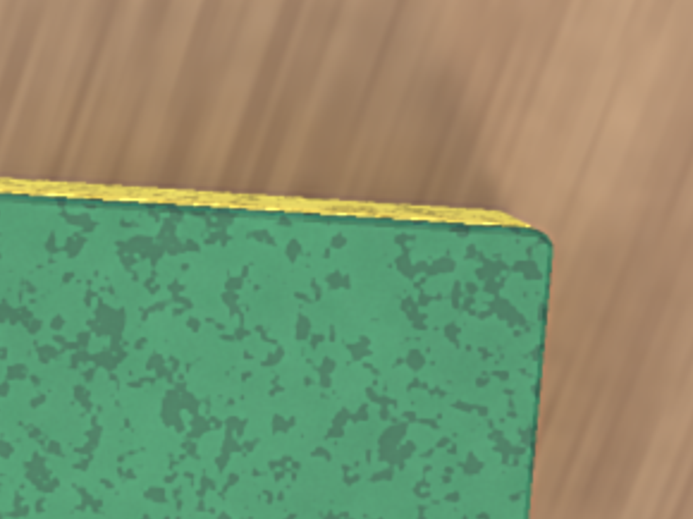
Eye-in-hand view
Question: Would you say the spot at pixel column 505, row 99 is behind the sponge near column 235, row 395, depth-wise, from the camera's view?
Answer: yes

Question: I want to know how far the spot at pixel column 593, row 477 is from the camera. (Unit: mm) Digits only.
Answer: 251

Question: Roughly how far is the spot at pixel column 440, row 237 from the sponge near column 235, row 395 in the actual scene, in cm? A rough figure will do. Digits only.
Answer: 4

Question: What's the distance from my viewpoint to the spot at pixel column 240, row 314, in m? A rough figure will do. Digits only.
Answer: 0.21

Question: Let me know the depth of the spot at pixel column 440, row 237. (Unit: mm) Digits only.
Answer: 207

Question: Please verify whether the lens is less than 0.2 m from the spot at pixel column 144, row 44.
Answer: no

